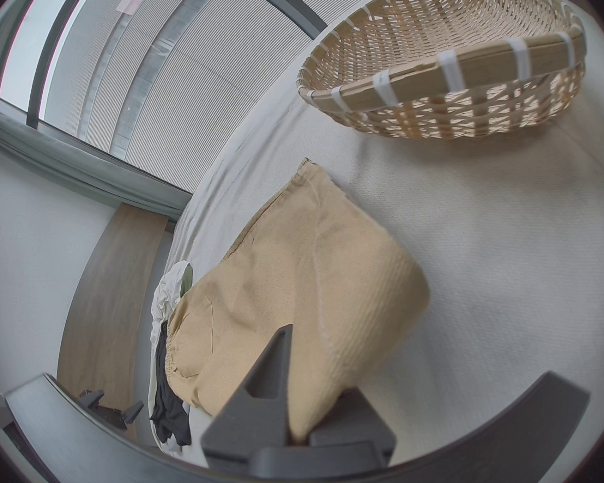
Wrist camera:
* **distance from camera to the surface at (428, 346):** 8.4 centimeters.
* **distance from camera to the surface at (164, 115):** 78.7 centimeters.
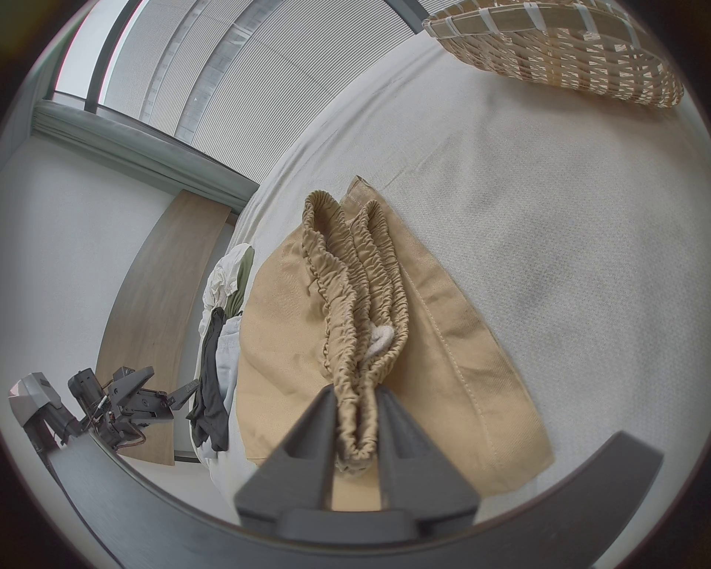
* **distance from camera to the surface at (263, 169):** 106.7 centimeters.
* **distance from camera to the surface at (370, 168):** 19.3 centimeters.
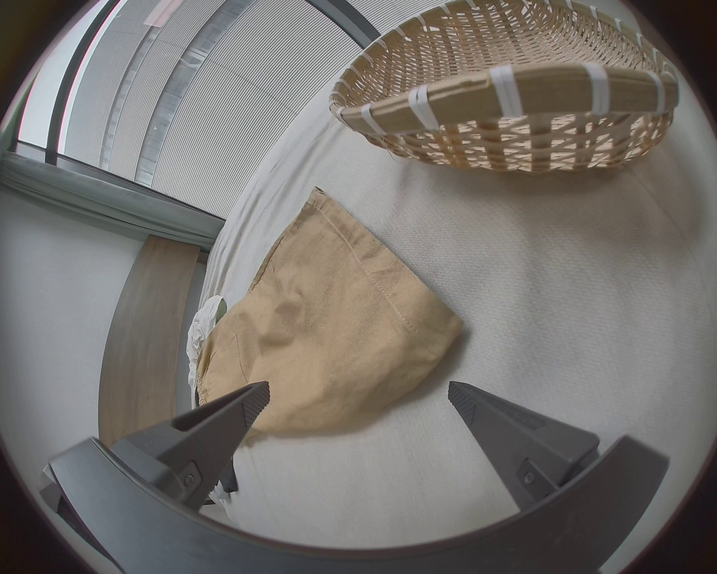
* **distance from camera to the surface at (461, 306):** 10.0 centimeters.
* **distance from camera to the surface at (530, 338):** 7.2 centimeters.
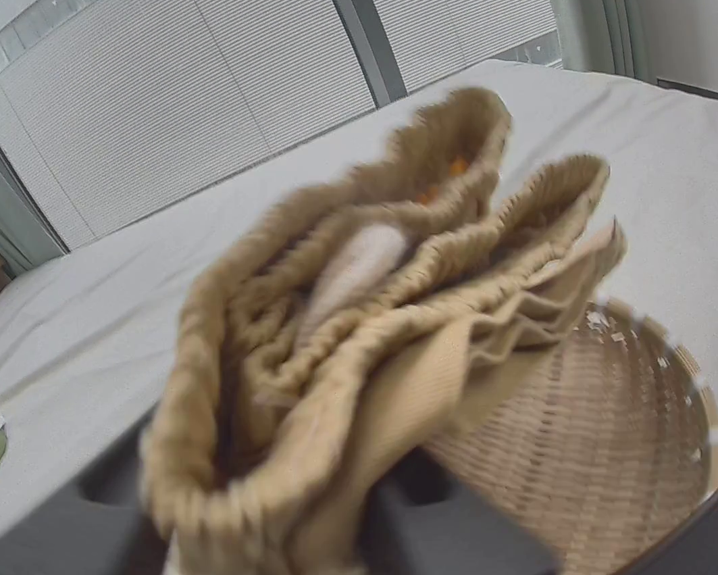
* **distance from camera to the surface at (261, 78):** 95.6 centimeters.
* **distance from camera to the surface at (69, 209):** 98.9 centimeters.
